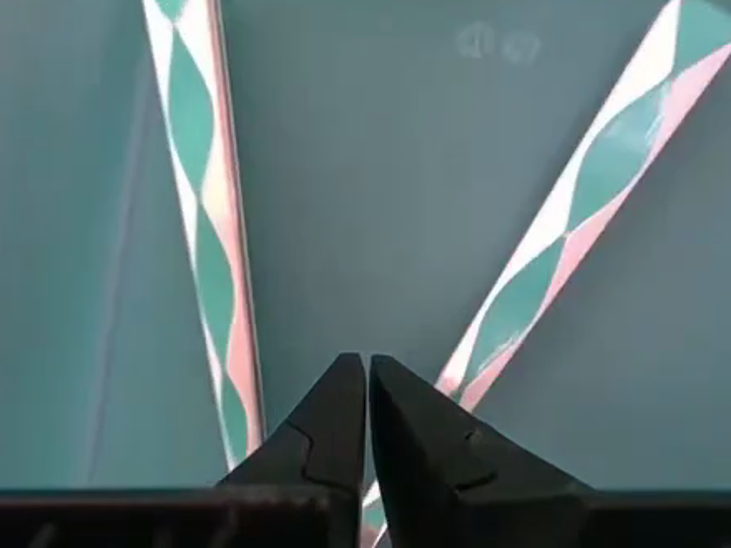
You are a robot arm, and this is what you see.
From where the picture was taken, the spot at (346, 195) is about 112mm away.
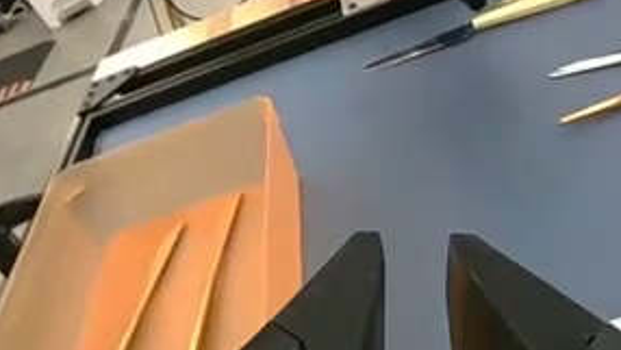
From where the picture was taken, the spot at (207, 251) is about 508mm away.
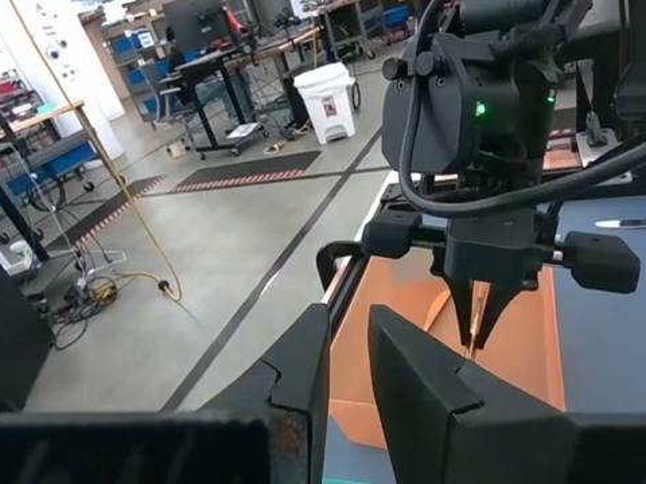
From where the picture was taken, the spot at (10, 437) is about 34mm away.
